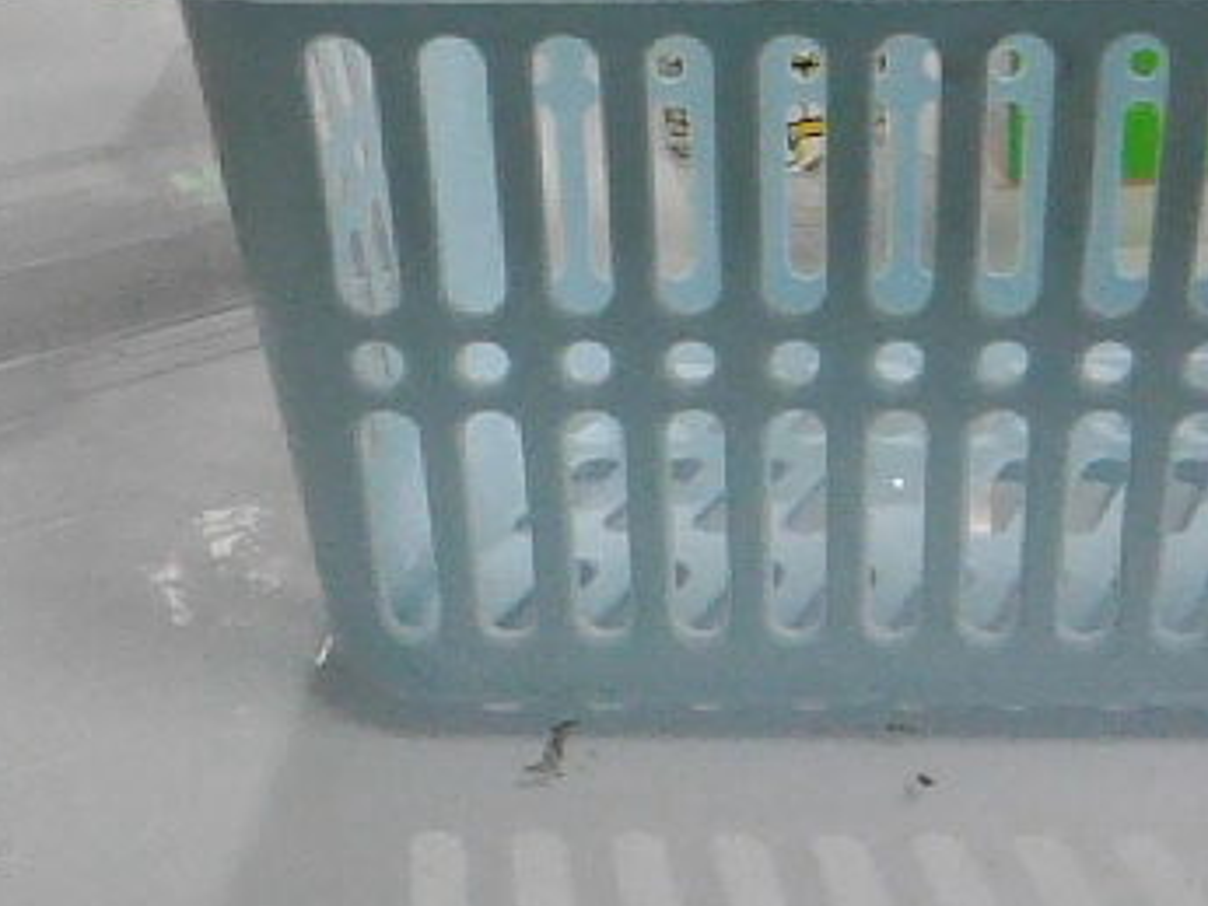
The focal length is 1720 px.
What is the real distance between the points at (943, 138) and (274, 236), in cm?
12.1
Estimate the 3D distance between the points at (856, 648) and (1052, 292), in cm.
8.8
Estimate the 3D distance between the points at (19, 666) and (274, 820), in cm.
8.5
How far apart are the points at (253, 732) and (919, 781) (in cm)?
13.9
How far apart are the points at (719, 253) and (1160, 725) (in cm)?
14.4
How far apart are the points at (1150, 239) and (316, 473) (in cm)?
16.4
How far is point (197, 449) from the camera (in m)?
0.468
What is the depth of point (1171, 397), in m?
0.316
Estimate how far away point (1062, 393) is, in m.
0.316
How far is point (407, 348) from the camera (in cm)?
31.3
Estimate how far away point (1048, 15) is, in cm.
28.3
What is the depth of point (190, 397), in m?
0.496
